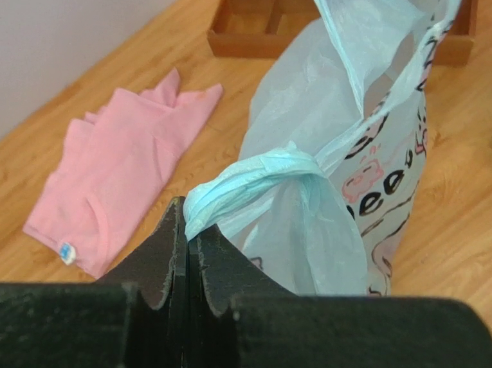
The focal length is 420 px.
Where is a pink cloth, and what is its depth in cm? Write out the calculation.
Position in the image: (129, 139)
Opposite edges: (55, 250), (170, 72)
Apparent size = √((170 - 55)² + (250 - 72)²) = 212 px
Physical size ≈ 31.4 cm
Depth = focal length × physical size / apparent size = 420 × 31.4 / 212 = 62.2 cm
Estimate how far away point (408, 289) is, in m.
0.429
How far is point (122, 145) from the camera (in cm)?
62.2
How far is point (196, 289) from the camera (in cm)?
8.4
